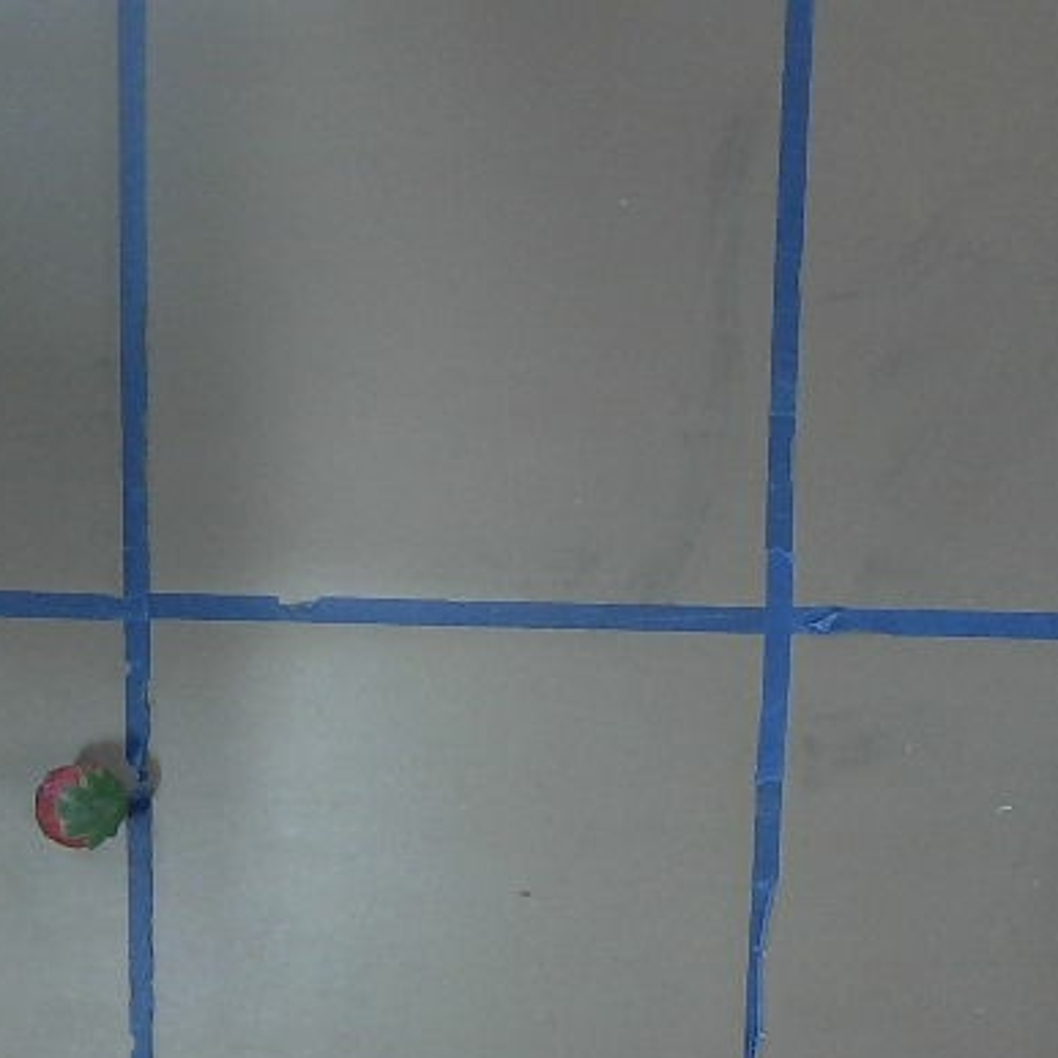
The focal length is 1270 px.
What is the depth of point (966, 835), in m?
0.48
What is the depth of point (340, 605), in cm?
48.0
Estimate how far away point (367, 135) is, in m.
0.46
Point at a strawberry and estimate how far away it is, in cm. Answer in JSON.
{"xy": [83, 799], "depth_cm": 46.1}
